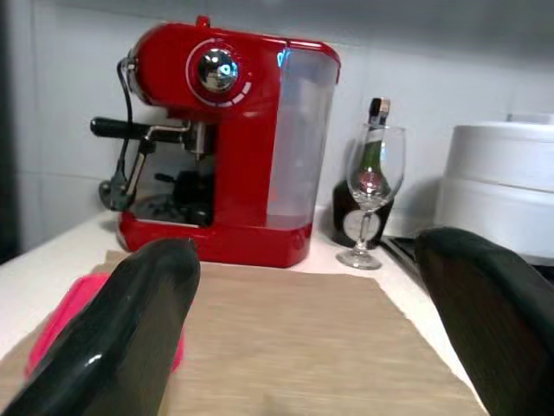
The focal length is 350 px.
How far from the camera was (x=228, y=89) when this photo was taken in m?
0.401

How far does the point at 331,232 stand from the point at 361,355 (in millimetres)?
354

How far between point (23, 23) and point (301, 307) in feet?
2.079

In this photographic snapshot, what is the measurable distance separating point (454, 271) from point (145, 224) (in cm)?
42.3

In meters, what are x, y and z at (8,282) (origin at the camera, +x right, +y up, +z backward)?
(-0.271, -0.071, -0.344)

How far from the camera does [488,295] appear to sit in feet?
0.229

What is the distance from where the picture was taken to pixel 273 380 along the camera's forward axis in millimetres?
255

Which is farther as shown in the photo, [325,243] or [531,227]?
[325,243]

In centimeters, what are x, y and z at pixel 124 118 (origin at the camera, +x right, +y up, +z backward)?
(-27.8, 16.1, -61.3)

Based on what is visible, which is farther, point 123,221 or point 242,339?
point 123,221

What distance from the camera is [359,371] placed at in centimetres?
27.7

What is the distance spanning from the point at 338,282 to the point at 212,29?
33.5 centimetres

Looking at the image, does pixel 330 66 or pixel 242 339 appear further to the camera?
pixel 330 66

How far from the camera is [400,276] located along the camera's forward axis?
1.616ft

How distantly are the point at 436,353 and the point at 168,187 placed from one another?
0.481m

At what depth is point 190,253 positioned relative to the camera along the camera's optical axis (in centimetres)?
9.1

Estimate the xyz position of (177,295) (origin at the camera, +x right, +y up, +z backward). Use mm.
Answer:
(-25, -20, -82)

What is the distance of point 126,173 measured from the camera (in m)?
0.631

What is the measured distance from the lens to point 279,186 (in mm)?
445

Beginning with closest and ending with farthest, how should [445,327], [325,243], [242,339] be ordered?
[445,327], [242,339], [325,243]

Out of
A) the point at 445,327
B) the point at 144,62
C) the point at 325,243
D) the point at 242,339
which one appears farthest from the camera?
the point at 325,243

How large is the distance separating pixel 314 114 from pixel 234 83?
108 millimetres

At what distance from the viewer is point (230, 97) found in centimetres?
40.5
